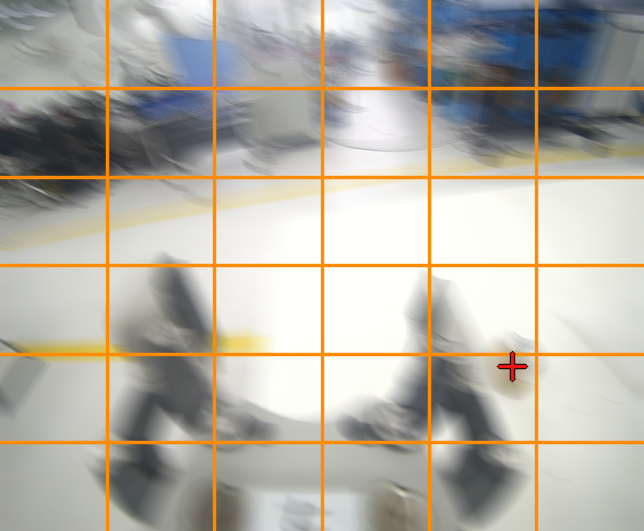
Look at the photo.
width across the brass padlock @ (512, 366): 4.1 cm
